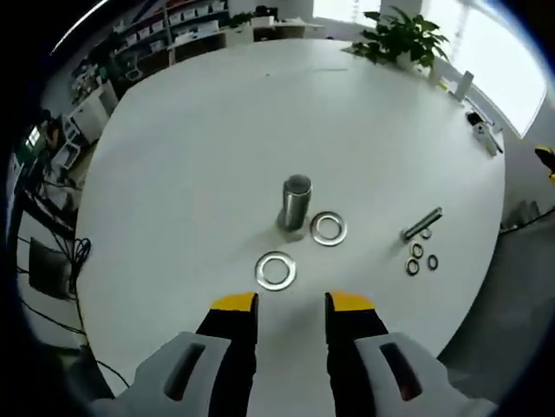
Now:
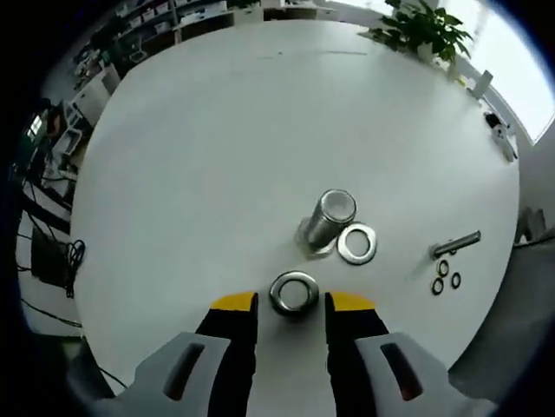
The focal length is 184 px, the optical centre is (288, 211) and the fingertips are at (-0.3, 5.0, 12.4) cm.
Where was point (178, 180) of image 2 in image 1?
[178, 185]
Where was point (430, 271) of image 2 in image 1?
[403, 253]
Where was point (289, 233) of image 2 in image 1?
[270, 221]
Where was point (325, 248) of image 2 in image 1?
[299, 231]
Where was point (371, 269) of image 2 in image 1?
[344, 251]
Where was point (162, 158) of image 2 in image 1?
[163, 168]
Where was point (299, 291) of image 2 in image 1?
[279, 269]
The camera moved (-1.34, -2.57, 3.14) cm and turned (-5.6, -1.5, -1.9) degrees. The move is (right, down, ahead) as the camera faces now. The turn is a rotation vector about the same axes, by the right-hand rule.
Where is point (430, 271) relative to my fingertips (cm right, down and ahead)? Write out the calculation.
Match in image 1: (403, 253)
Lens distortion: too large to triangulate
Depth: about 13.4 cm
Right of the camera: about 14.0 cm
Down from the camera: about 5.9 cm
Offset = (right, down, depth) - fingertips = (14.0, 5.9, 13.4) - (-0.3, 5.0, 12.4) = (14.3, 0.9, 1.0) cm
Between the fingers? no
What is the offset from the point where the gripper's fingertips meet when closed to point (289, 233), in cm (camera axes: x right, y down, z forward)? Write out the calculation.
Match in image 1: (270, 221)
Lens distortion: small
With the camera's turn undone = (270, 221) rotated by (5.6, 1.5, 1.9) degrees = (275, 202)
Disparity in y = 202 - 233 = -31 px
Pixels from centre = 202 - 211 = -9 px
Depth = (focal length * move down - pixels from centre * move ahead) / disparity = (184 * (-2.57) - (-9) * 3.14) / (-31) = (-472.88 - (-28.26)) / (-31) = -444.62 / (-31) = 14.3 cm
Right of the camera = (x - centre x) * depth / focal length = (289 - 288) * 14.3 / 184 = 0.1 cm
Down from the camera = (y - centre y) * depth / focal length = (233 - 211) * 14.3 / 184 = 1.7 cm
Offset = (right, down, depth) - fingertips = (0.1, 1.7, 14.3) - (-0.3, 5.0, 12.4) = (0.4, -3.3, 1.9) cm
Between the fingers? no
